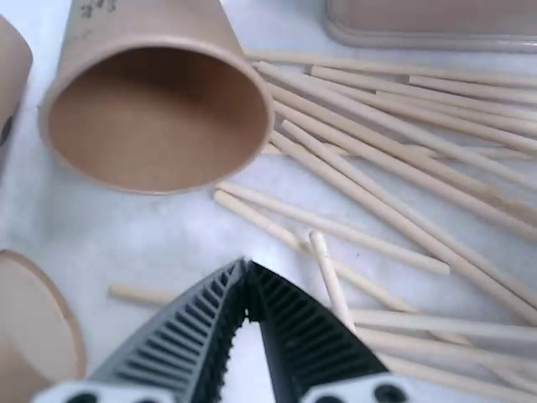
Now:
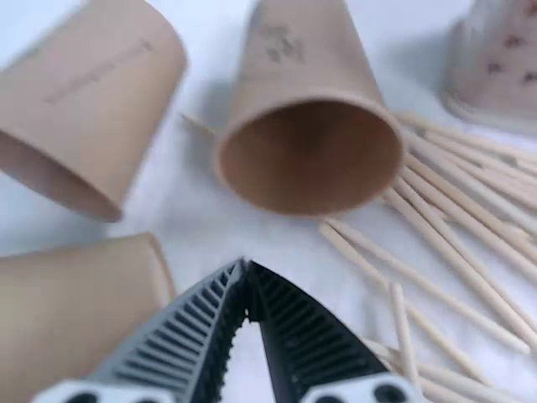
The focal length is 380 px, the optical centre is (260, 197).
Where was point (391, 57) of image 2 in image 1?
out of view
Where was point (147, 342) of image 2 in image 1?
on the gripper
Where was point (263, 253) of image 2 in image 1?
[160, 237]
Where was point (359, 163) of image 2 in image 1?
[235, 116]
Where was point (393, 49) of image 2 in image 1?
out of view
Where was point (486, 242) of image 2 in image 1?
[388, 170]
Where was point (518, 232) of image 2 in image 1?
[421, 152]
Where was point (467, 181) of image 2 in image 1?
[359, 111]
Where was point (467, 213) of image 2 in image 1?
[365, 144]
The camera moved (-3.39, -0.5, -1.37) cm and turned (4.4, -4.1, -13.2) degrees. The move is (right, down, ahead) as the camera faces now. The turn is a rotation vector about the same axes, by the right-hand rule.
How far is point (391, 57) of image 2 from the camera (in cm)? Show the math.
Match in image 1: out of view, so can't triangulate
Estimated depth ≈ 19.8 cm
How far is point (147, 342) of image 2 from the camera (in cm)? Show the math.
Match in image 1: it moves with the camera, so can't triangulate
Estimated depth ≈ 9.3 cm
